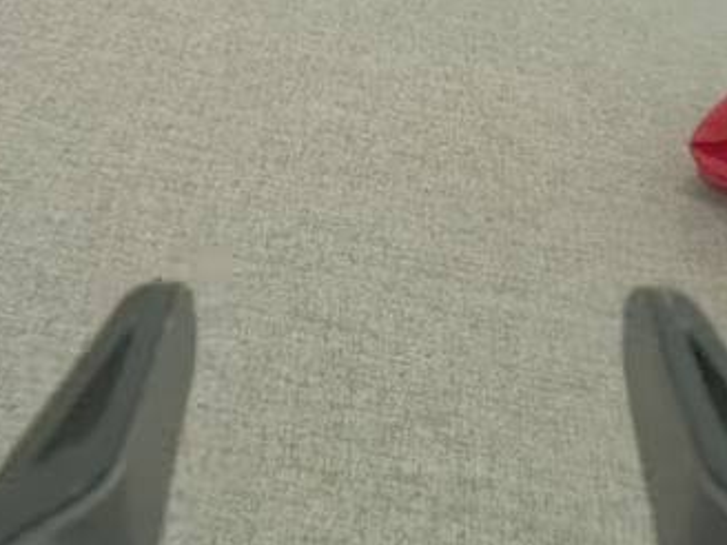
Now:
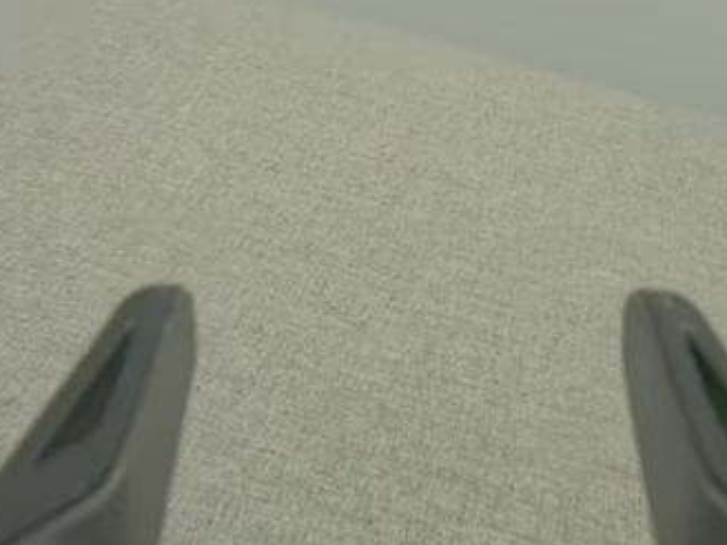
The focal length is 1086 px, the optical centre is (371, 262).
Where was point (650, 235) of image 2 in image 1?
[386, 62]
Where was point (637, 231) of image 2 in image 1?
[371, 58]
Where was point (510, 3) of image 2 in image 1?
out of view
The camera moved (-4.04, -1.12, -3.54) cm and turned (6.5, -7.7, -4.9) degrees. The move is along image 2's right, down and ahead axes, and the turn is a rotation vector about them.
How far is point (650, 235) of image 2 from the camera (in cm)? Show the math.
Match in image 1: (386, 62)
Lens distortion: small
Without the rotation = (386, 62) rotated by (-6.5, 7.7, 4.9) degrees = (544, 194)
Shift in x = 544 − 650 = -106 px
Pixels from centre = 544 − 371 = 173 px
Depth = (focal length × move right − pixels from centre × move ahead) / shift = (1086 × (-4.04) − 173 × (-3.54)) / (-106) = (-4387.44 − (-612.42)) / (-106) = -3775.02 / (-106) = 35.6 cm
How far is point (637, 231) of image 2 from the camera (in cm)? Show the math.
Match in image 1: (371, 58)
Lens distortion: small
Without the rotation = (371, 58) rotated by (-6.5, 7.7, 4.9) degrees = (529, 189)
Shift in x = 529 − 637 = -108 px
Pixels from centre = 529 − 371 = 158 px
Depth = (focal length × move right − pixels from centre × move ahead) / shift = (1086 × (-4.04) − 158 × (-3.54)) / (-108) = (-4387.44 − (-559.32)) / (-108) = -3828.12 / (-108) = 35.4 cm
